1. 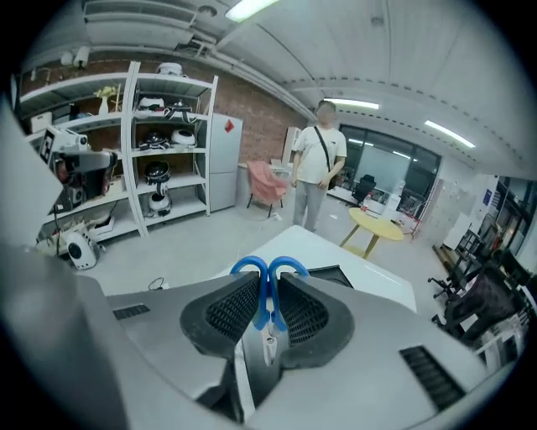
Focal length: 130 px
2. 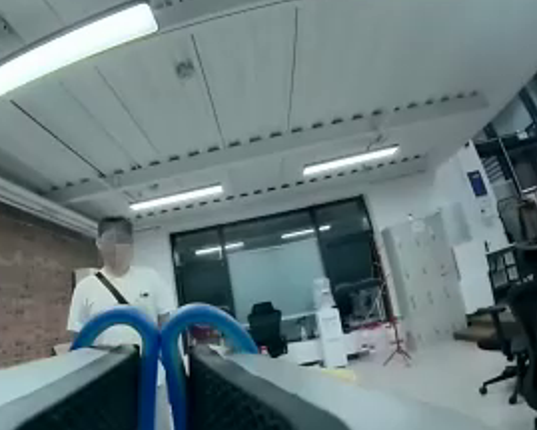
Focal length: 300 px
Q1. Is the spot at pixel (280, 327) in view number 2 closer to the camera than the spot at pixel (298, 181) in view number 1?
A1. No.

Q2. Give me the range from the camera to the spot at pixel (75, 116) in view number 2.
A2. Approx. 2.19 meters.

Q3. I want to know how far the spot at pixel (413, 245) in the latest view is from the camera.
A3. Approx. 4.73 meters.

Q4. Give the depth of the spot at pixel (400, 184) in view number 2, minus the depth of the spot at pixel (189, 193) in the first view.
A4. 3.06 meters.

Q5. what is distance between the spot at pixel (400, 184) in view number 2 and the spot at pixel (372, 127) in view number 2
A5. Approx. 2.05 meters.

